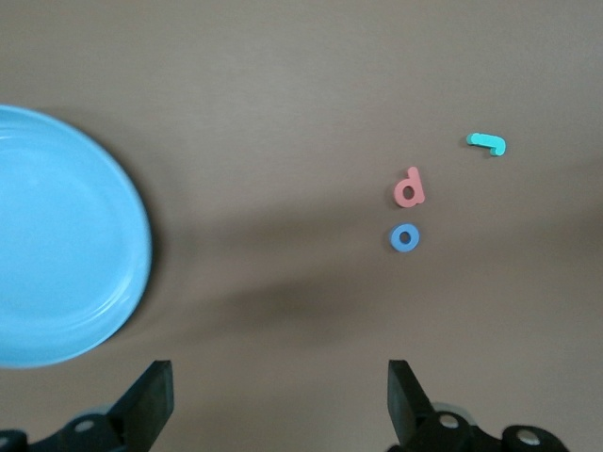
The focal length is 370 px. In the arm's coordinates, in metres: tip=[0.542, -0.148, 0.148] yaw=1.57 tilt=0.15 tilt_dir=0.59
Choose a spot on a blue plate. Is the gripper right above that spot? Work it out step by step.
Blue plate: at (76, 231)
Where the gripper would land: (276, 263)
Error right in the picture ≈ -0.159 m
Error up in the picture ≈ 0.037 m
Picture right, in the arm's axes = (cos(yaw), sin(yaw)) = (cos(1.57), sin(1.57)) = (0.001, 1.000)
Picture up, in the arm's axes = (-sin(yaw), cos(yaw)) = (-1.000, 0.001)
Move = error right * picture right + error up * picture up = -0.159 * (0.001, 1.000) + 0.037 * (-1.000, 0.001) = (-0.037, -0.159) m
Target = tip + move = (0.542, -0.148) + (-0.037, -0.159) = (0.505, -0.307) m
Length of the move = sqrt((-0.037)^2 + (-0.159)^2) = 0.163 m
Lined up (within 0.02 m)? 0.163 >= 0.02, so no
